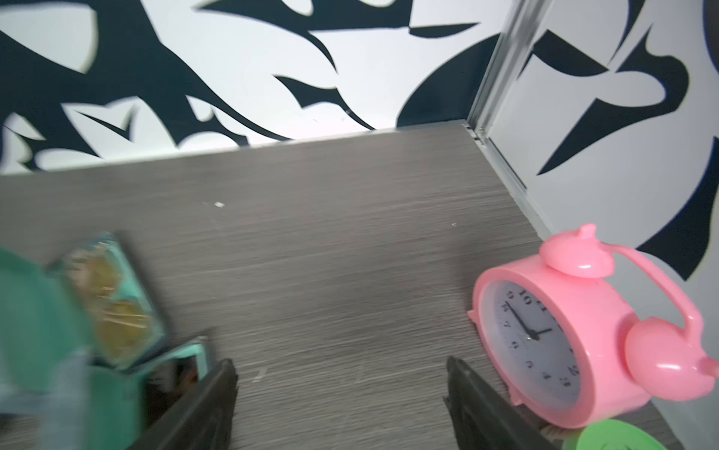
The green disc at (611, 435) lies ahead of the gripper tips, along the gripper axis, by 2.6 cm.
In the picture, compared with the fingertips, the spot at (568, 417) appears lower.
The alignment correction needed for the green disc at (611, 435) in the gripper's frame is 16.4 cm to the right and 9.3 cm down.
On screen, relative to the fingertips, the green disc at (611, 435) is lower.
